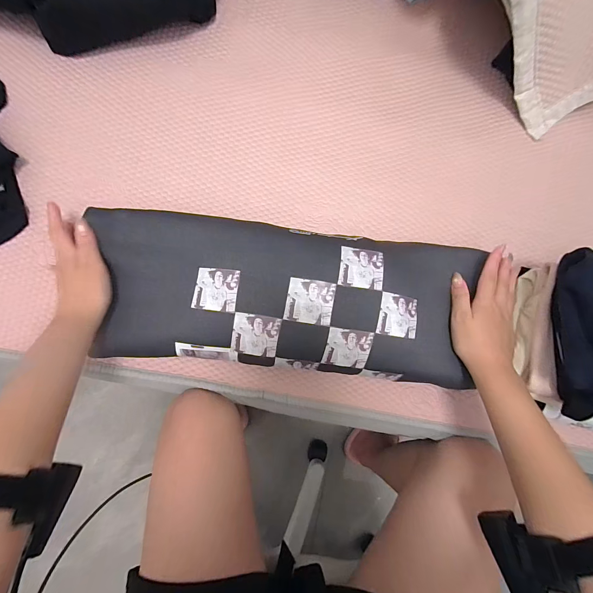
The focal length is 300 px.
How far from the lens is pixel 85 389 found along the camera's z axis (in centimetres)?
73.2

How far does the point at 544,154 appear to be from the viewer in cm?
45.3

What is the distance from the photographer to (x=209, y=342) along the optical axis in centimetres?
33.6

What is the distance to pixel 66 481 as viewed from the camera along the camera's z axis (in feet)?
0.928

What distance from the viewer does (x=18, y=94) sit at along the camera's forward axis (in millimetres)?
410

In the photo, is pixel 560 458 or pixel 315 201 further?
pixel 315 201

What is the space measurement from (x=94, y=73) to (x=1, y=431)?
1.500 feet

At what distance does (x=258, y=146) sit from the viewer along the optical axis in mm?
431

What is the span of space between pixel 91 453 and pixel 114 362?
53.3 cm

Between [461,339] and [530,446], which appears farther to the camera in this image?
[461,339]

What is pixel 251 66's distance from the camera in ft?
1.439

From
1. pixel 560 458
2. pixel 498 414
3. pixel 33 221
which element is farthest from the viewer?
pixel 33 221

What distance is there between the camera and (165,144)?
0.419 meters

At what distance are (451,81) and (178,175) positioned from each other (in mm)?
429

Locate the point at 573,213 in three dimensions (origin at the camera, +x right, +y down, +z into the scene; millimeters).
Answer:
(413, -124, 453)

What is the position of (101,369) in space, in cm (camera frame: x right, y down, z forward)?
(-25.3, 9.4, 39.3)

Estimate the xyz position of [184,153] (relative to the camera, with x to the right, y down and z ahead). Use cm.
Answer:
(-15.5, -19.8, 42.1)

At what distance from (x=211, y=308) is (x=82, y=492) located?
737 mm

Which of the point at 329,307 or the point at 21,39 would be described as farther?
the point at 21,39

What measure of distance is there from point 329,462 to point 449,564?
492mm

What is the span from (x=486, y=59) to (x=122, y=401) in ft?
3.381

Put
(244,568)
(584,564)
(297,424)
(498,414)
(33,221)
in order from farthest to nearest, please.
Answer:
1. (297,424)
2. (33,221)
3. (244,568)
4. (498,414)
5. (584,564)

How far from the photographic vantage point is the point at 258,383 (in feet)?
1.325
